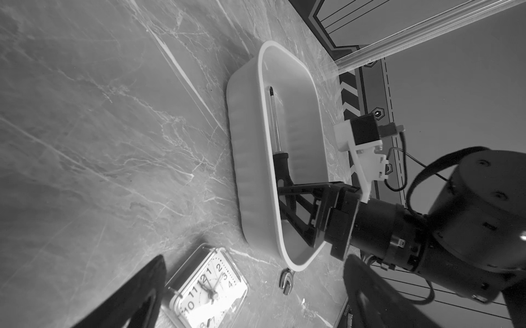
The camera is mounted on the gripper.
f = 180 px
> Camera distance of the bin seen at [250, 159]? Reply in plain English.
The range from the camera to the bin seen at [250, 159] is 19.9 cm.
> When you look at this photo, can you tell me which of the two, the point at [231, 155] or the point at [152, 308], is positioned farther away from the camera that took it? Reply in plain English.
Out of the point at [231, 155] and the point at [152, 308], the one further from the camera is the point at [231, 155].
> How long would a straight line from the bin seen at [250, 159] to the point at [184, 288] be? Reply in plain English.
In the real scene, the bin seen at [250, 159] and the point at [184, 288] are separated by 12.2 cm, point to point.
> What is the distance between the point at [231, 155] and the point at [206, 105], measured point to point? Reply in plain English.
The point at [231, 155] and the point at [206, 105] are 6.2 cm apart.
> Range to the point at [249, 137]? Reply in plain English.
The distance between the lens and the point at [249, 137] is 19.9 cm.
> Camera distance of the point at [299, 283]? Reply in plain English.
From where the picture was taken, the point at [299, 283] is about 32.3 cm away.
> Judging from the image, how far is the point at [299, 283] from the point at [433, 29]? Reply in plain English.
distance from the point at [299, 283] to the point at [433, 29] is roughly 79.3 cm
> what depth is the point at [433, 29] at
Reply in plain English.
Looking through the camera, the point at [433, 29] is about 57.3 cm away.
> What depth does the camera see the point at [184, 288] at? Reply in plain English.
In camera coordinates, the point at [184, 288] has a depth of 14.8 cm.
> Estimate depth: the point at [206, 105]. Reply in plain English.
Seen from the camera, the point at [206, 105] lies at a depth of 20.8 cm.
